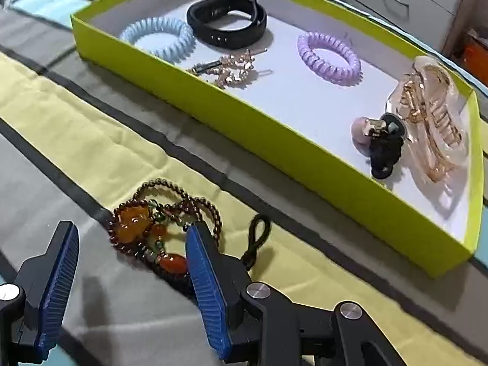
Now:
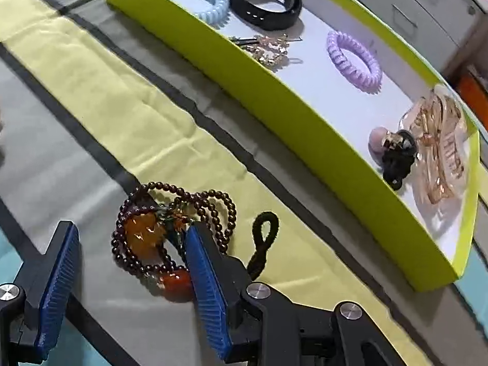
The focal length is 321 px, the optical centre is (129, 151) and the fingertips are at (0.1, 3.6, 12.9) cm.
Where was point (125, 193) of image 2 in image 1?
[104, 227]
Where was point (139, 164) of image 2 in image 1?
[115, 201]
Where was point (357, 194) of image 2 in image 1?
[343, 193]
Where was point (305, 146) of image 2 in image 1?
[277, 155]
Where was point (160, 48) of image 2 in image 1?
[131, 90]
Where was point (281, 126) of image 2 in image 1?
[252, 142]
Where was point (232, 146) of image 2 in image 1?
[203, 169]
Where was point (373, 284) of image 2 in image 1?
[376, 281]
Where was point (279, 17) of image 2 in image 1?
[243, 34]
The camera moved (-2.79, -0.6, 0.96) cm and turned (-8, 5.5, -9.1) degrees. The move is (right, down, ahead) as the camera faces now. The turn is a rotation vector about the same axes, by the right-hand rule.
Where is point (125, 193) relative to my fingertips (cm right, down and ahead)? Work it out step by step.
In image 1: (104, 227)
Lens distortion: small
Without the rotation = (104, 227) rotated by (8, -5.5, 9.1) degrees = (65, 174)
Shift in x = 65 − 125 = -60 px
Pixels from centre = 65 − 129 = -64 px
Depth = (focal length × move right − pixels from centre × move ahead) ÷ shift = (321 × (-2.79) − (-64) × 0.96) ÷ (-60) = (-895.59 − (-61.44)) ÷ (-60) = -834.15 ÷ (-60) = 13.9 cm
Right of the camera = (x − centre x) × depth ÷ focal length = (125 − 129) × 13.9 ÷ 321 = -0.2 cm
Down from the camera = (y − centre y) × depth ÷ focal length = (193 − 151) × 13.9 ÷ 321 = 1.8 cm
From the fingertips = (right, down, depth) − fingertips = (-0.2, 1.8, 13.9) − (0.1, 3.6, 12.9) = (-0.3, -1.8, 1.0) cm
Would closing now pinch that exact spot? maybe
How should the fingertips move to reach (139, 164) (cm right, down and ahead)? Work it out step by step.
In image 1: (115, 201)
Lens distortion: small
Without the rotation = (115, 201) rotated by (8, -5.5, 9.1) degrees = (80, 151)
Shift in x = 80 − 139 = -59 px
Pixels from centre = 80 − 129 = -49 px
Depth = (focal length × move right − pixels from centre × move ahead) ÷ shift = (321 × (-2.79) − (-49) × 0.96) ÷ (-59) = (-895.59 − (-47.04)) ÷ (-59) = -848.55 ÷ (-59) = 14.4 cm
Right of the camera = (x − centre x) × depth ÷ focal length = (139 − 129) × 14.4 ÷ 321 = 0.4 cm
Down from the camera = (y − centre y) × depth ÷ focal length = (164 − 151) × 14.4 ÷ 321 = 0.6 cm
From the fingertips = (right, down, depth) − fingertips = (0.4, 0.6, 14.4) − (0.1, 3.6, 12.9) = (0.3, -3.0, 1.5) cm
Would closing now pinch that exact spot? no
